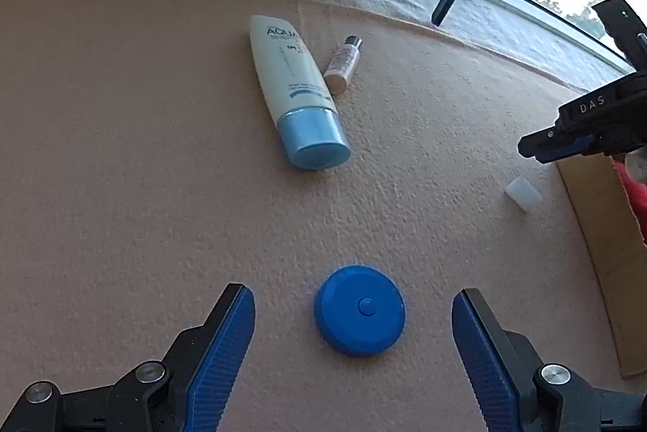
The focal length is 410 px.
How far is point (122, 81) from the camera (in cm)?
23.5
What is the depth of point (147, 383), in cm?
7.0
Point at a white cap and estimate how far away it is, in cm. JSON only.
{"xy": [522, 190], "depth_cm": 34.9}
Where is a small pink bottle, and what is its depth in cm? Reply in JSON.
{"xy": [340, 64], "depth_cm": 30.8}
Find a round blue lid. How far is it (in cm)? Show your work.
Location: (360, 318)
Opposite edges: (326, 278), (393, 345)
Apparent size = sqrt((393 - 326)**2 + (345 - 278)**2) = 95 px
True size ~ 5.1 cm
Distance from the camera = focal length * true size / apparent size = 410 * 5.1 / 95 = 22.0 cm
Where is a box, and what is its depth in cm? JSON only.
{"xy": [609, 241], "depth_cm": 32.8}
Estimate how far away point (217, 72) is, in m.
0.28
